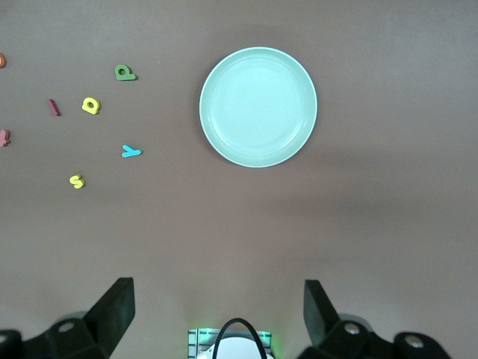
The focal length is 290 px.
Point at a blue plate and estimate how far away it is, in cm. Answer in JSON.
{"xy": [258, 104], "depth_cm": 50.4}
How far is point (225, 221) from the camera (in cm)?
58.1
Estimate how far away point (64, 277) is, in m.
0.622
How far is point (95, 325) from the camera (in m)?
0.113
